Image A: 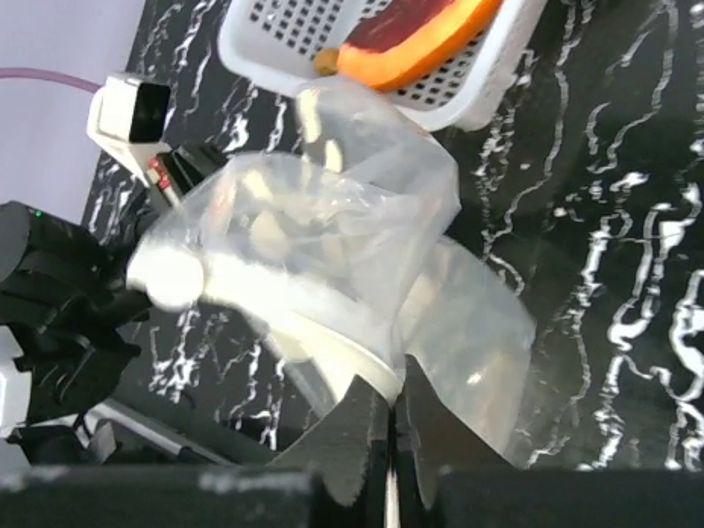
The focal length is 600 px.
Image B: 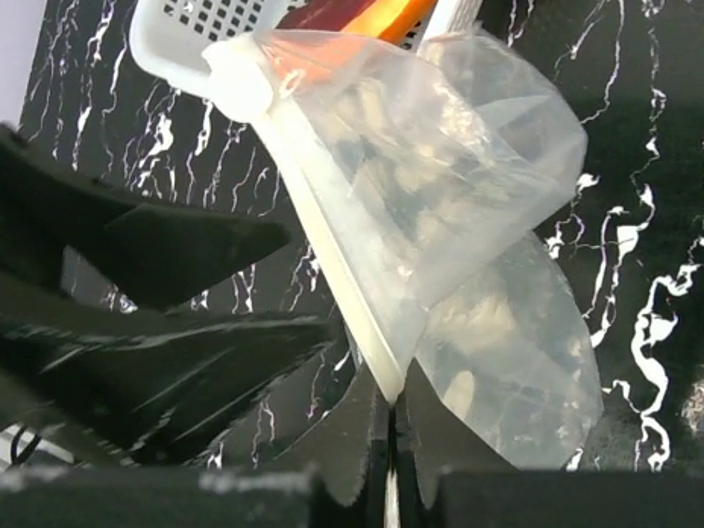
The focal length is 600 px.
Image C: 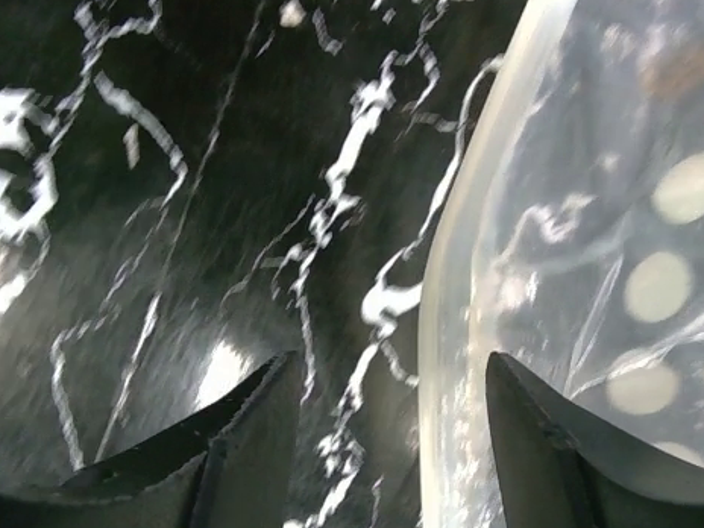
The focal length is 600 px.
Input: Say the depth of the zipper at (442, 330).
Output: 22.2 centimetres.
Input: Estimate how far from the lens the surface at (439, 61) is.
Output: 20.1 centimetres.
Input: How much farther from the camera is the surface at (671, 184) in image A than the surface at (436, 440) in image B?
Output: 31.1 centimetres.
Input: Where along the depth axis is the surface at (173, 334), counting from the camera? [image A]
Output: 64.7 centimetres.
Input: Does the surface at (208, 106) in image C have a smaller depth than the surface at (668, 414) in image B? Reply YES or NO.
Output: YES.
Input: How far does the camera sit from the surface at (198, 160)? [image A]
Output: 40.5 centimetres.
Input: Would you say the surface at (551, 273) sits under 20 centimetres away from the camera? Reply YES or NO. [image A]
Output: NO.
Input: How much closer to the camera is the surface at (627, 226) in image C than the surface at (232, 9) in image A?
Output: 30.3 centimetres.
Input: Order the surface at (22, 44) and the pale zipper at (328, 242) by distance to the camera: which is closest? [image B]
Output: The pale zipper at (328, 242).
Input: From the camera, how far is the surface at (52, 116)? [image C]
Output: 18.8 centimetres.
